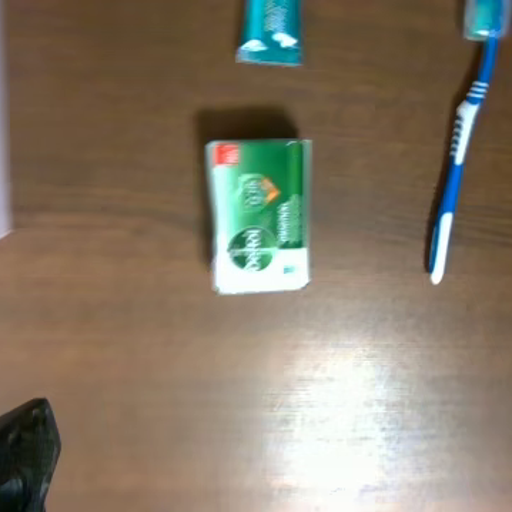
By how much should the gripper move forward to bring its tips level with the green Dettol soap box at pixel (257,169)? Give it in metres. 0.182 metres
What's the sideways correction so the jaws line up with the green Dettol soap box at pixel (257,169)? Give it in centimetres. 1.4 centimetres to the left
